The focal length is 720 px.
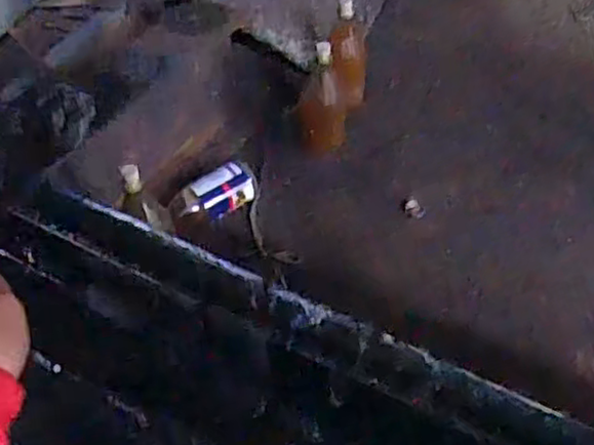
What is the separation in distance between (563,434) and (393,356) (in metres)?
0.127

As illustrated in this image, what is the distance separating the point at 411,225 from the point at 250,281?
0.529 m

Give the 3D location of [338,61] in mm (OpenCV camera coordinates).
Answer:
(63, -248, 1123)

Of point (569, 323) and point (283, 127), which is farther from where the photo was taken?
point (283, 127)

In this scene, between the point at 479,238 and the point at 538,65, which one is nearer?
the point at 479,238

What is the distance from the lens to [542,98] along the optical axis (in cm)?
128.1

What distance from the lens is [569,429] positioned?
0.488 m

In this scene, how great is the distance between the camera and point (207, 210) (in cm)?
100.1

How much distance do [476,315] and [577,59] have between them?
60.0 centimetres

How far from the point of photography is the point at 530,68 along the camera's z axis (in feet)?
4.409

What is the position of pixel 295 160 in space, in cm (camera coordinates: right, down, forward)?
(-0.2, -9.7, 113.6)

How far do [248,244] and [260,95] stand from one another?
0.851 ft

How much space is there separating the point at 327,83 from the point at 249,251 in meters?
0.272

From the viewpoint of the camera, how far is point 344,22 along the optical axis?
1.123m

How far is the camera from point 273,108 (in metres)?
1.143

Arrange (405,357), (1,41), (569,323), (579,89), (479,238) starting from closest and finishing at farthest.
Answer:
(405,357)
(569,323)
(479,238)
(1,41)
(579,89)

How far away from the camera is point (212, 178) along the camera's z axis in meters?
1.014

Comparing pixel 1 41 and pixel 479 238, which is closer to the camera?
pixel 479 238

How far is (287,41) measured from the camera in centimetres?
123.4

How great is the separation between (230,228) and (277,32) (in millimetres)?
410

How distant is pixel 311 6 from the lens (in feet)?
4.348

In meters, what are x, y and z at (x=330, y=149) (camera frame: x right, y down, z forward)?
(0.052, -0.113, 1.122)

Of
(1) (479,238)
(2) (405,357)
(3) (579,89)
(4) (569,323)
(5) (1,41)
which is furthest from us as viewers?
(3) (579,89)
